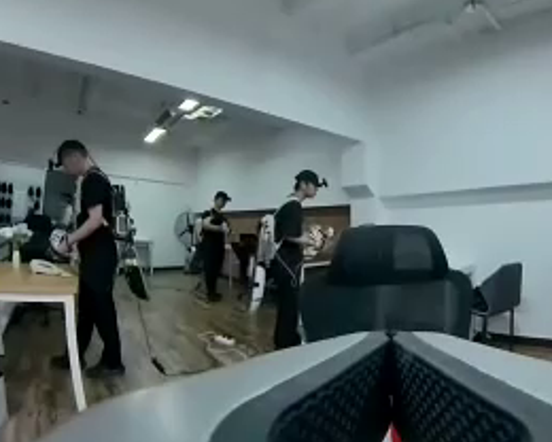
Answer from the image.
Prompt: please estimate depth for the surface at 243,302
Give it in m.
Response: 5.07

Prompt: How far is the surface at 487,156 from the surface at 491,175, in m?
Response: 0.19

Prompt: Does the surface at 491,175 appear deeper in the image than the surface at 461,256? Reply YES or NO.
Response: NO.

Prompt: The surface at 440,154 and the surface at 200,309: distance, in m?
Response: 3.73

